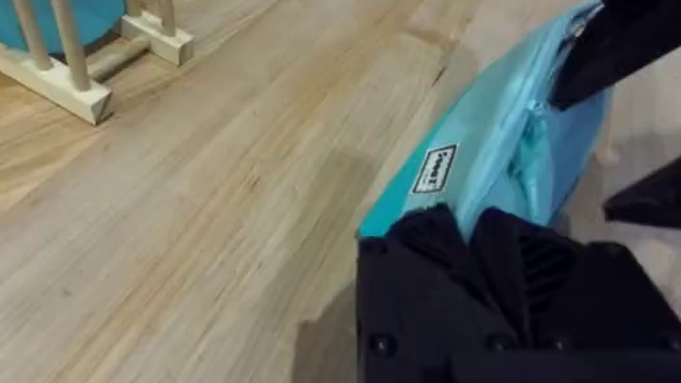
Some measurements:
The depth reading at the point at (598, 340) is 0.11 m.
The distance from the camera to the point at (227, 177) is 0.26 m.
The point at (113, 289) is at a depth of 0.21 m.
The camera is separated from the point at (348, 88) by 0.33 m.
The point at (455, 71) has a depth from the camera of 0.37 m.
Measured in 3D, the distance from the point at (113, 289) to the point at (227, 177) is 0.08 m.
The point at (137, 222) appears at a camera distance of 0.23 m.
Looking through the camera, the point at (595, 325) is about 0.11 m away.
